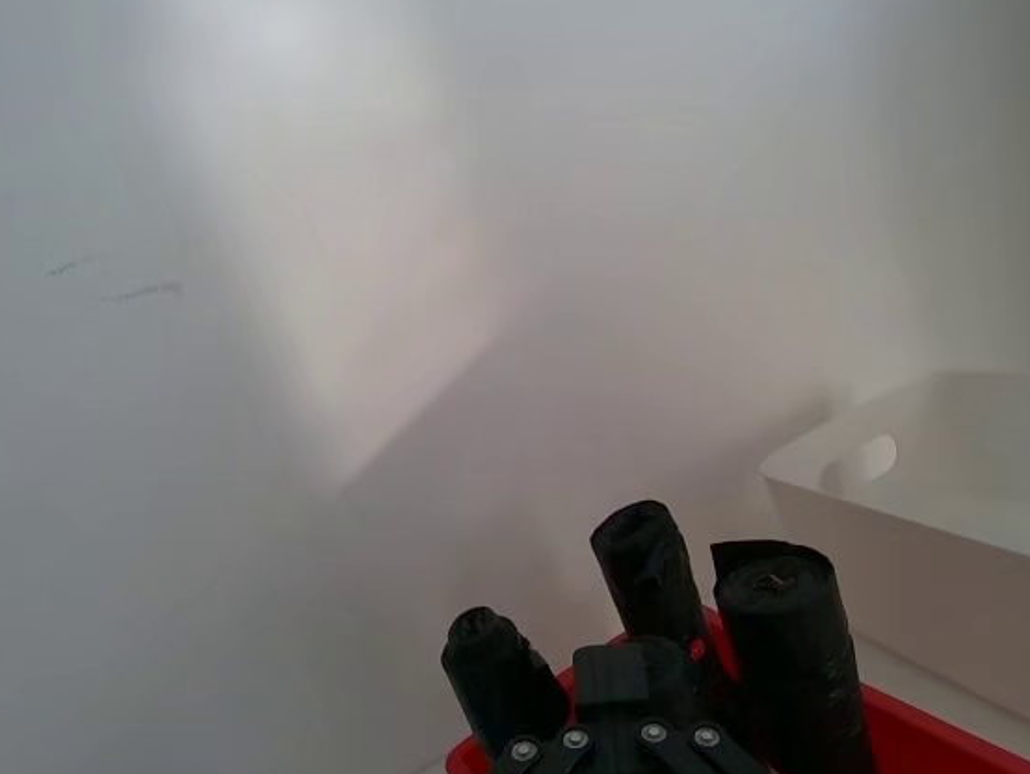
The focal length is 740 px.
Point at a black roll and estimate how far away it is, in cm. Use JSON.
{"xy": [510, 694], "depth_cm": 32.0}
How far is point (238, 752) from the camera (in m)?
0.436
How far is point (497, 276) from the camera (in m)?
0.492
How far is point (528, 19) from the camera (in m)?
0.480
